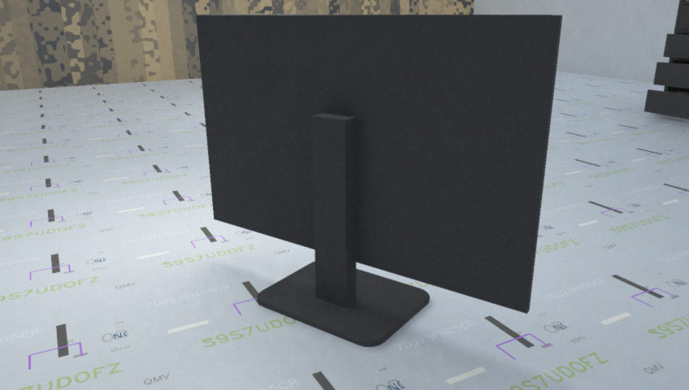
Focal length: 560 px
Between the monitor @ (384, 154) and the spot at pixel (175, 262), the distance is 18 in.
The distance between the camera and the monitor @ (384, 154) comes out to 28 in.
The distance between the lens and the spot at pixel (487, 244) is 26 in.
